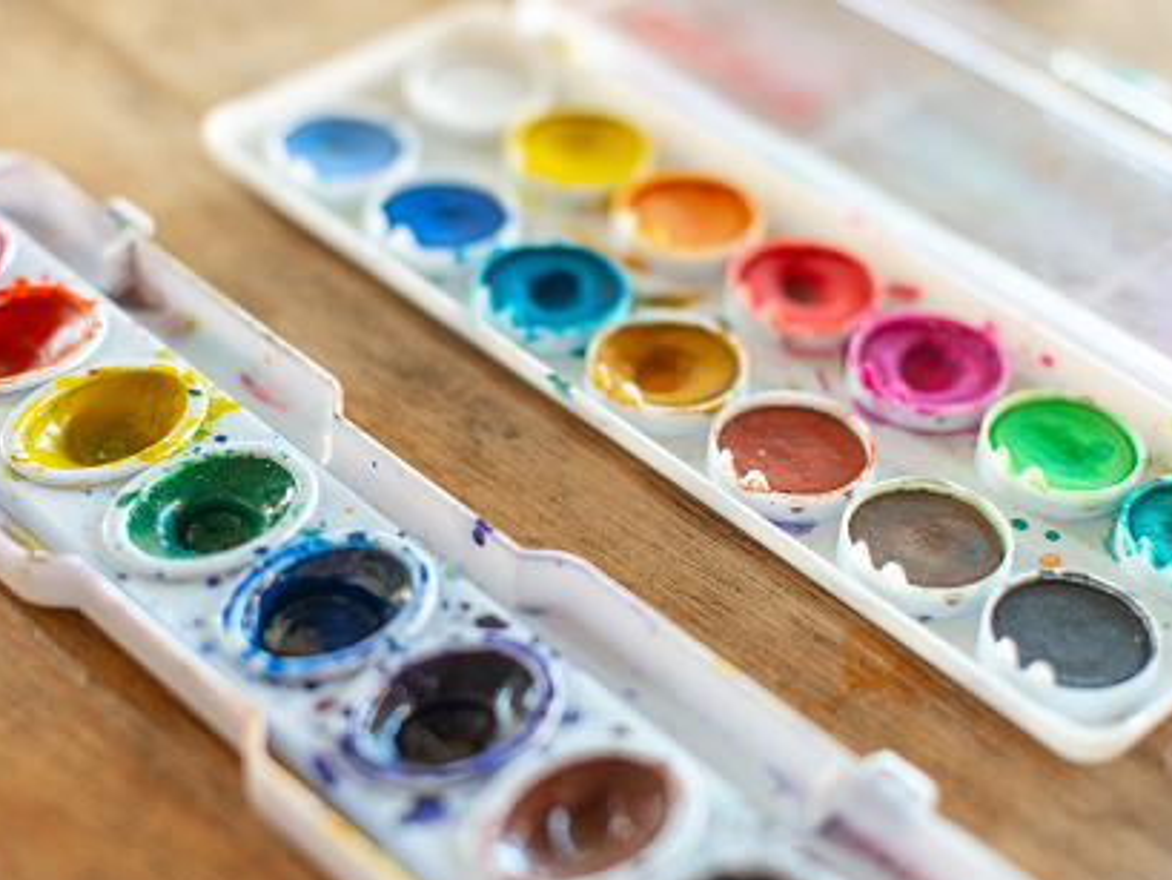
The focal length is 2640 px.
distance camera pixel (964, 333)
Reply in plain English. Close to 0.402 meters.
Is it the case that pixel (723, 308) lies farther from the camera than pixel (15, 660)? Yep.
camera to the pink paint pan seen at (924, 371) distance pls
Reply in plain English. Looks like 0.400 meters.
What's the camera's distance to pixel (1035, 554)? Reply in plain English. The camera is 0.370 meters from pixel (1035, 554).
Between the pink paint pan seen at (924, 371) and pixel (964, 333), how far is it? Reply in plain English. They're about 0.009 meters apart.
